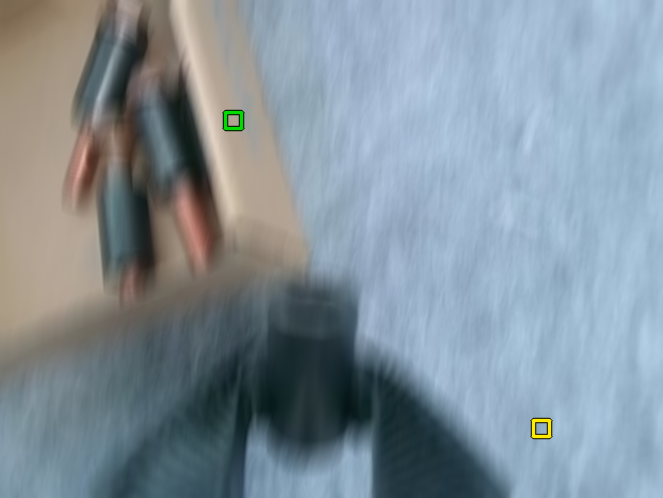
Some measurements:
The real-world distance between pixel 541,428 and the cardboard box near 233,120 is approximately 126 mm.
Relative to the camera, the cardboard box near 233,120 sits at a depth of 155 mm.
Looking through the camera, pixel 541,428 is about 152 mm away.
